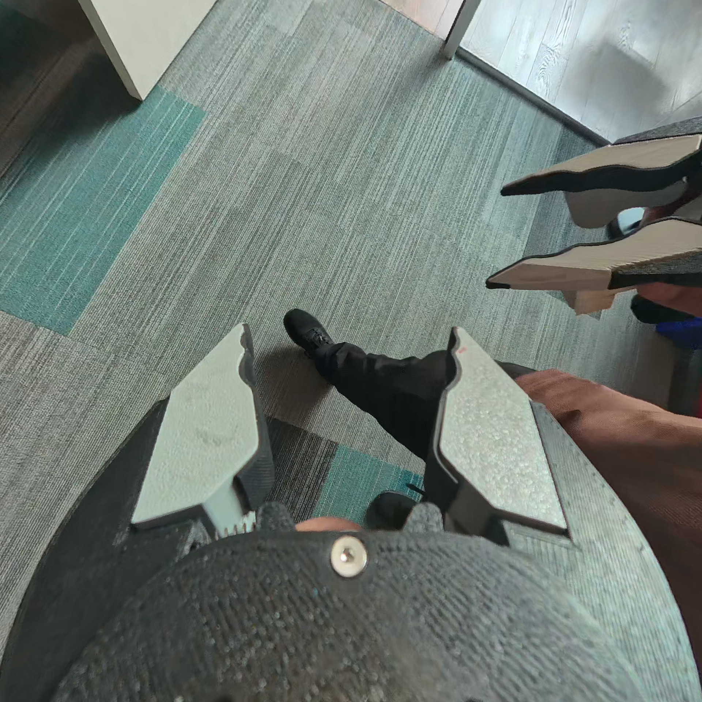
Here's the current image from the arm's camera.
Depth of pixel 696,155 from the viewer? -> 16.7 cm
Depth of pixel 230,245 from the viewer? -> 104.6 cm
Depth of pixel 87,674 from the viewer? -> 3.9 cm
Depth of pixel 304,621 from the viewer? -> 4.3 cm
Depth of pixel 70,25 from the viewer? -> 102.2 cm
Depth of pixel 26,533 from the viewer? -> 82.6 cm
